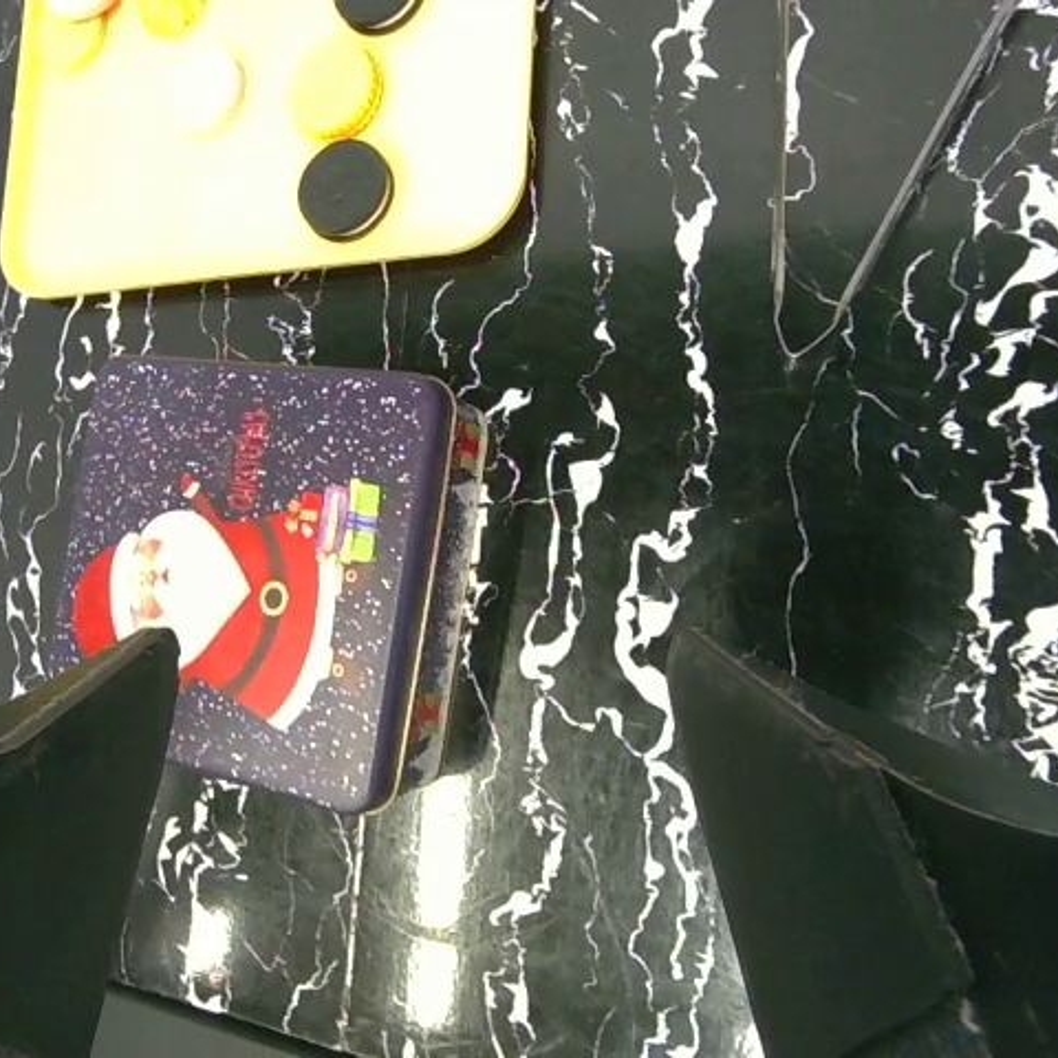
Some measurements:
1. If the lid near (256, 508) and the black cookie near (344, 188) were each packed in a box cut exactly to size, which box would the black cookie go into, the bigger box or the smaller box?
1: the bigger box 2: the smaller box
2
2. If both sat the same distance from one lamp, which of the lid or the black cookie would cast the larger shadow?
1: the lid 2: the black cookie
1
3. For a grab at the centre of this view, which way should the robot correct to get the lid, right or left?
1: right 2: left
2
